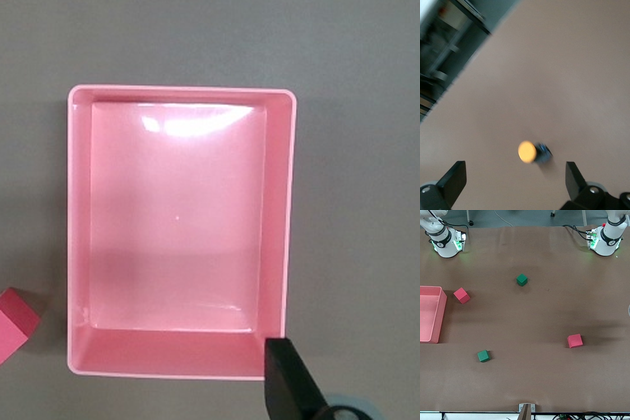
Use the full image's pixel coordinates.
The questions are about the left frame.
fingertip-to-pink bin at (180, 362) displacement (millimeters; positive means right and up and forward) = 48, -213, 388
